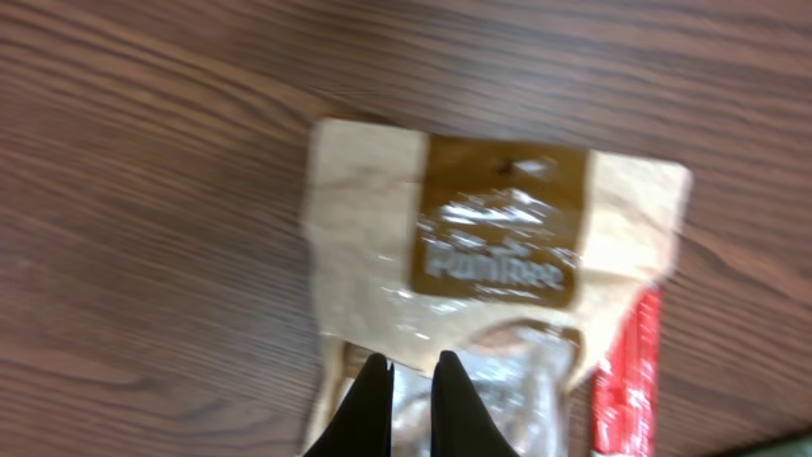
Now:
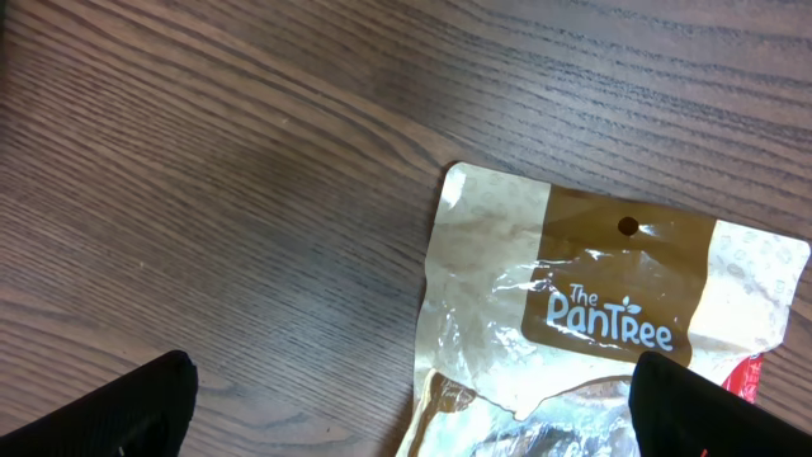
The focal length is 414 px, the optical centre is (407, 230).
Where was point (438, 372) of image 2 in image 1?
[343, 339]
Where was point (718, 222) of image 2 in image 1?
[596, 154]
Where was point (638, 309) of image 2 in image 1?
[525, 250]
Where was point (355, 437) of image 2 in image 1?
[277, 415]
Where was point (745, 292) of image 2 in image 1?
[629, 222]
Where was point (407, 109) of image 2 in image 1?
[271, 70]
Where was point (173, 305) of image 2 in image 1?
[65, 302]
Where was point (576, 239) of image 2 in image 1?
[456, 185]
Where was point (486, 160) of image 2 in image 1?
[360, 115]
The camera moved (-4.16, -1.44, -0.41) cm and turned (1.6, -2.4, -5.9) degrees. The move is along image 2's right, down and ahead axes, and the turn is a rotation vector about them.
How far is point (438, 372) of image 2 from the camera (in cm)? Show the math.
Same point in image 1: (343, 339)
Lens distortion: small
With the camera's turn undone = (343, 339) rotated by (-1.6, 2.4, 5.9) degrees = (349, 344)
Shift in x = 349 - 438 = -89 px
Pixels from centre = 349 - 407 = -58 px
Depth = (focal length · move right - pixels from centre · move ahead) / shift = (414 · (-4.16) - (-58) · (-0.41)) / (-89) = (-1722.24 - 23.78) / (-89) = -1746.02 / (-89) = 19.6 cm
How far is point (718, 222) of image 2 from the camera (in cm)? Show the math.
Same point in image 1: (596, 154)
Lens distortion: small
With the camera's turn undone = (596, 154) rotated by (-1.6, 2.4, 5.9) degrees = (623, 185)
Shift in x = 623 - 718 = -95 px
Pixels from centre = 623 - 407 = 216 px
Depth = (focal length · move right - pixels from centre · move ahead) / shift = (414 · (-4.16) - 216 · (-0.41)) / (-95) = (-1722.24 - (-88.56)) / (-95) = -1633.68 / (-95) = 17.2 cm
